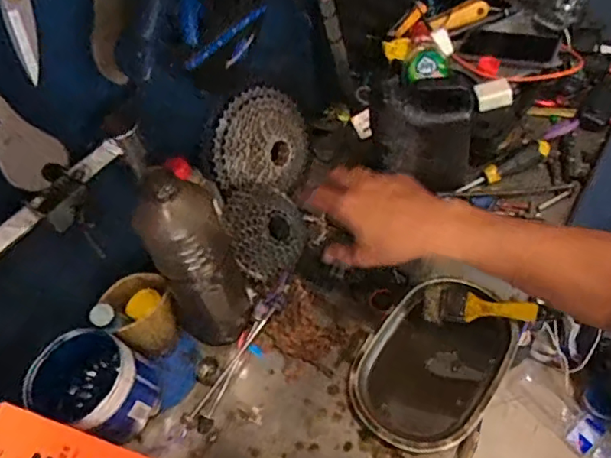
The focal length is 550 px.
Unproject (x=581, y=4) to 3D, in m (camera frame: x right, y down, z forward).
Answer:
(0.443, -0.362, 0.840)

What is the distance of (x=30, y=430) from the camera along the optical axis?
1.694 ft

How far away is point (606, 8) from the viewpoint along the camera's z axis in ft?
2.908

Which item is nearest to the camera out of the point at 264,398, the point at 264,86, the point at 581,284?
the point at 581,284

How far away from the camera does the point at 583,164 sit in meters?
0.785

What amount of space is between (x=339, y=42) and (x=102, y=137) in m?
0.353

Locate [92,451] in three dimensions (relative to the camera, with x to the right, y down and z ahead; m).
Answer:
(-0.199, 0.212, 0.554)

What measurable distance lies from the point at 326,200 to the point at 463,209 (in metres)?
0.132

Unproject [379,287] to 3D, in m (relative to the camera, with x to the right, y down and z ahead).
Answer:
(0.098, 0.076, 0.715)

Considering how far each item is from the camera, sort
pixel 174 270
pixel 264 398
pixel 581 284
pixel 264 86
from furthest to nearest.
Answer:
pixel 264 86
pixel 264 398
pixel 174 270
pixel 581 284

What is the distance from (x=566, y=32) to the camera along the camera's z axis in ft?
2.883

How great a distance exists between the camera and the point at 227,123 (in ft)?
2.319

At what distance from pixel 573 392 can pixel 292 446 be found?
39.51 inches

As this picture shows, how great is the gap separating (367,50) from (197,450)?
621mm

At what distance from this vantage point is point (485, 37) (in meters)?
0.902

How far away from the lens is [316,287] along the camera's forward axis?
72.6 centimetres

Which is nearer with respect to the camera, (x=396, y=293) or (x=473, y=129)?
(x=396, y=293)

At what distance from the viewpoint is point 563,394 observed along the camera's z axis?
134.9cm

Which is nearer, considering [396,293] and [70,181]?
[70,181]

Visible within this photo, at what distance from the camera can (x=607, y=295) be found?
43.8cm

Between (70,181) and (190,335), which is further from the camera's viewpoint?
(190,335)

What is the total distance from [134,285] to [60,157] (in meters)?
0.211

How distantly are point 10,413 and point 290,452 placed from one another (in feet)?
0.879
